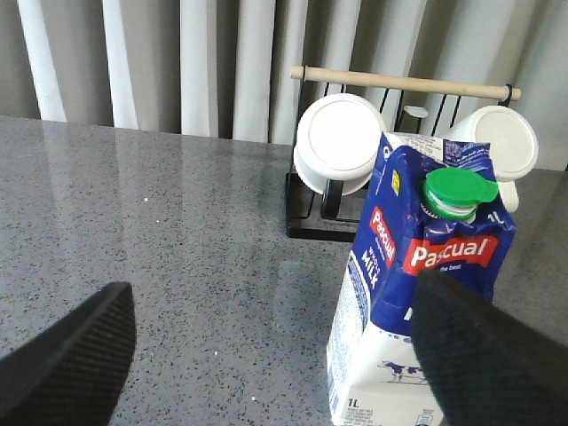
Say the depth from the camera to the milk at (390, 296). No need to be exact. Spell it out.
twenty-four centimetres
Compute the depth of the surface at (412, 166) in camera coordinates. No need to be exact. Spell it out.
twenty-four centimetres
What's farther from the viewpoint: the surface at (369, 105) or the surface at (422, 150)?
the surface at (369, 105)
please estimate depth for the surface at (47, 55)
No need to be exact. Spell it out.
sixty-four centimetres
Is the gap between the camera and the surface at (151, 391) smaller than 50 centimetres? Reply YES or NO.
YES
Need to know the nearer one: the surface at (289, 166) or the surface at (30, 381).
the surface at (30, 381)
